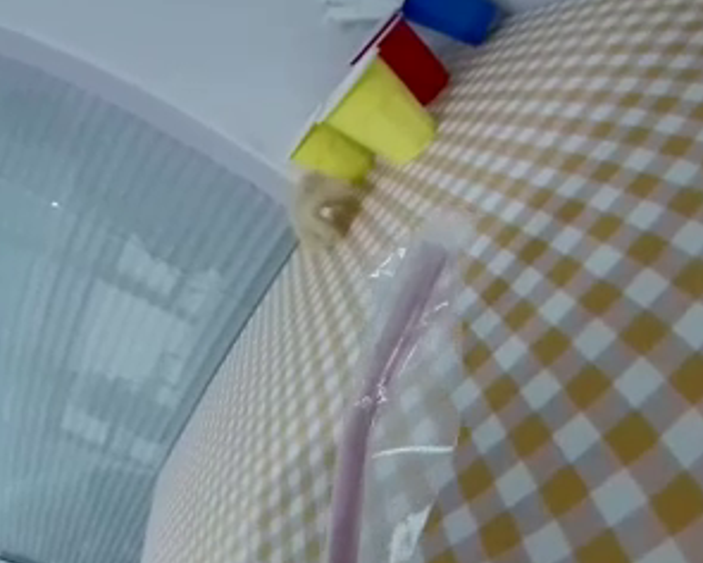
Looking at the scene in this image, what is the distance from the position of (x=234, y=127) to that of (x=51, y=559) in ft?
3.52

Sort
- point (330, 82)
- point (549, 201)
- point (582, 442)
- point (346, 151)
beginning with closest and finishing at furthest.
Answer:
point (582, 442)
point (549, 201)
point (346, 151)
point (330, 82)

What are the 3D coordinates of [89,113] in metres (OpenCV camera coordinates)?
(-0.309, -0.229, 0.392)

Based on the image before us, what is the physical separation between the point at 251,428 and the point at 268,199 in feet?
1.02

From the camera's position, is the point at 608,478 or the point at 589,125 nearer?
the point at 608,478

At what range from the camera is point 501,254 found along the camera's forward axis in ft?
0.51

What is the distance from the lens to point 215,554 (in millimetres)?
196

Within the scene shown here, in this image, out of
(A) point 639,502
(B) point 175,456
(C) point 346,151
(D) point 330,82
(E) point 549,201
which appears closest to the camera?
(A) point 639,502

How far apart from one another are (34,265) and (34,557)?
0.81 meters

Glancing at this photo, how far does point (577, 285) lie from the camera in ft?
0.37

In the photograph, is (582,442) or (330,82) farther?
(330,82)

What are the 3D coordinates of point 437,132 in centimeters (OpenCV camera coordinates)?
(6.9, -12.2, 30.1)

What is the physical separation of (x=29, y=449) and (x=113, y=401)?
0.757 feet

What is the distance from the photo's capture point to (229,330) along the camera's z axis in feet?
1.73

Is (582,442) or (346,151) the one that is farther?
(346,151)

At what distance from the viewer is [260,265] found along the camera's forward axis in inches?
20.03

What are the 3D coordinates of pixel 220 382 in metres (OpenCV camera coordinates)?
(-0.178, 0.130, 0.454)

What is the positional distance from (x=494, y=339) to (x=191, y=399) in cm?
54.9

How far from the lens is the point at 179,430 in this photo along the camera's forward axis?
554mm

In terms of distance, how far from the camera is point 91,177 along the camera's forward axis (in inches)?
16.38

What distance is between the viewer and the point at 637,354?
85mm

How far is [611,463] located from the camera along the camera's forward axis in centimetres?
7.2

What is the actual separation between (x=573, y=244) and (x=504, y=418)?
2.70 inches
